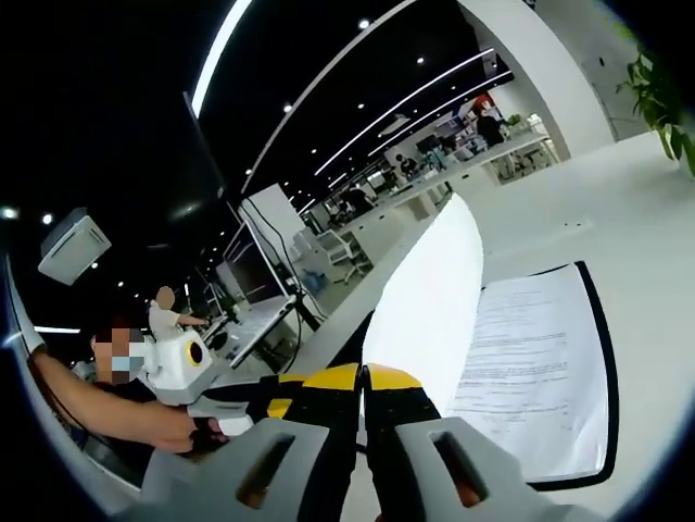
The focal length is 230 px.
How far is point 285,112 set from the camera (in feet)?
8.416

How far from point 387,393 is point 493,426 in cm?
17.2

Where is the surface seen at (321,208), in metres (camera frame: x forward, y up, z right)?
(5.491, 1.425, -0.857)

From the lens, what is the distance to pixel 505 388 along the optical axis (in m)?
0.178

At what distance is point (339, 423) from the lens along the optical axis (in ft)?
0.203

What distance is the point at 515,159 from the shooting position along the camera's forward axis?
3.031 meters

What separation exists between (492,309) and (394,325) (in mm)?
240

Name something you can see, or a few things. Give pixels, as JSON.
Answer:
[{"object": "lifted page", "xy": [434, 295]}]

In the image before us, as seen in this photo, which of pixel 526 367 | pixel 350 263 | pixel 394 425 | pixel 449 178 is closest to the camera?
pixel 394 425

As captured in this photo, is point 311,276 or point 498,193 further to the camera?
point 311,276

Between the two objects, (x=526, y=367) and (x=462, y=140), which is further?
(x=462, y=140)

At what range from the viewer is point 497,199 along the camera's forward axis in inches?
28.21

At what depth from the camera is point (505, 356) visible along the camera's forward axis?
0.214 metres

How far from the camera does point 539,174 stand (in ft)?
2.141

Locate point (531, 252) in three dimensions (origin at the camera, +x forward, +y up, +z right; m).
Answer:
(0.352, 0.026, 0.341)

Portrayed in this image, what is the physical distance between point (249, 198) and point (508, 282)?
4.963 metres

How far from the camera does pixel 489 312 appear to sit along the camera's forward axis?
0.294m

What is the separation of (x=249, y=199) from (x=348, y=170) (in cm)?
262.9
